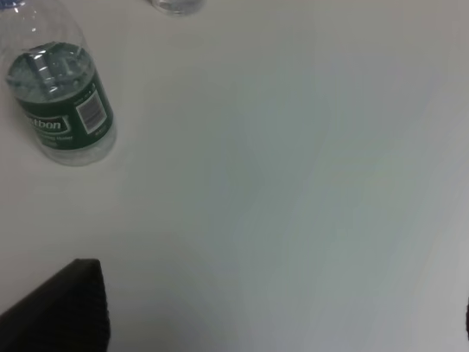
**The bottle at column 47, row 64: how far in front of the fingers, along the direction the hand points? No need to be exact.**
23 cm

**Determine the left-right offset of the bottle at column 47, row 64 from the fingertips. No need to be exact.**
14 cm left

